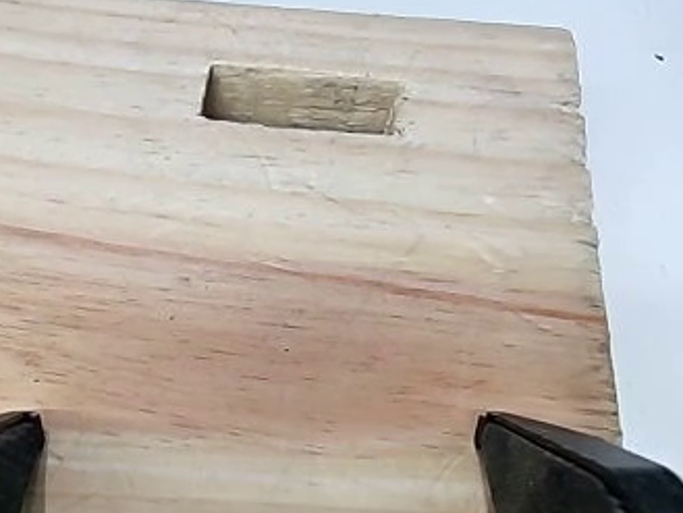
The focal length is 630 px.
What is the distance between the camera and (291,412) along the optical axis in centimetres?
9.4

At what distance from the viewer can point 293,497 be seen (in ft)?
0.286

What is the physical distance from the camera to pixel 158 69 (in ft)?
0.419

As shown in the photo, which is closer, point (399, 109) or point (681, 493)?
point (681, 493)

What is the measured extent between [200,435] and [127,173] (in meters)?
0.051

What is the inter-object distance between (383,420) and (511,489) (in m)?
0.021

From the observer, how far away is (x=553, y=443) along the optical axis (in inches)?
3.08

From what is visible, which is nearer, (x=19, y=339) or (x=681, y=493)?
(x=681, y=493)

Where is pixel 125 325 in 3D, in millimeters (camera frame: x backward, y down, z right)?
(-99, 11, -35)

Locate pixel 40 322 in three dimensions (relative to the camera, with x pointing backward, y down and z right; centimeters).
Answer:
(-9.8, 1.0, -4.9)

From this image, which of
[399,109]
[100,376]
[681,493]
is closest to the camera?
[681,493]

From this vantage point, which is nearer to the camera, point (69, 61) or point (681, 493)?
point (681, 493)

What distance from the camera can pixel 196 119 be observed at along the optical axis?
0.122m

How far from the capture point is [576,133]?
130 mm

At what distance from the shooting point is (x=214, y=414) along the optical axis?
9.3 cm

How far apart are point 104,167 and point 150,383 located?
43 mm

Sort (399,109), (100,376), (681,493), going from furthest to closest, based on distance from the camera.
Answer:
(399,109) > (100,376) > (681,493)

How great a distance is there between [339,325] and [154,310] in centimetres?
3.1

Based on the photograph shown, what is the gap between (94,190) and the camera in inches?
4.40

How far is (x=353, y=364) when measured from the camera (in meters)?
0.100

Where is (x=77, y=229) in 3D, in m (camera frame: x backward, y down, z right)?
(-0.108, -0.005, -0.046)

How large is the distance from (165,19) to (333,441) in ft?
0.304

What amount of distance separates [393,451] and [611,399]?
3.7 cm
